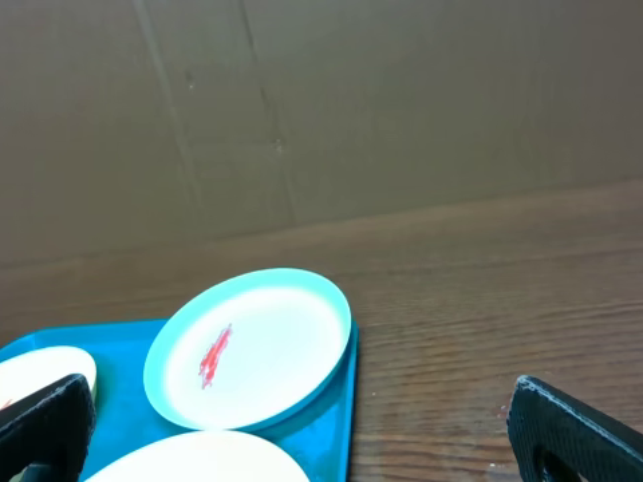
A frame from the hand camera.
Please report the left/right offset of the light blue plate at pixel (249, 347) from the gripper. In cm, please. Lining my fingers up with the light blue plate at pixel (249, 347) takes a sideways move of 4.6 centimeters left.
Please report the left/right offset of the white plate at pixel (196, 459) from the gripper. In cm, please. Lining my fingers up with the white plate at pixel (196, 459) takes a sideways move of 7.0 centimeters left.
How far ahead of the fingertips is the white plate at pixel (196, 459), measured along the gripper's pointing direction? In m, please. Only counting the approach direction, the white plate at pixel (196, 459) is forward of the fingertip plane by 0.132 meters.
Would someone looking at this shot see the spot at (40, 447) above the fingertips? No.
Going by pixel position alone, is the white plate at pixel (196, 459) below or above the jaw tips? In the photo, the white plate at pixel (196, 459) is below the jaw tips.
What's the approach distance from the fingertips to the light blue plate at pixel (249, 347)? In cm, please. The approach-axis offset between the TCP and the light blue plate at pixel (249, 347) is 24.8 centimeters.
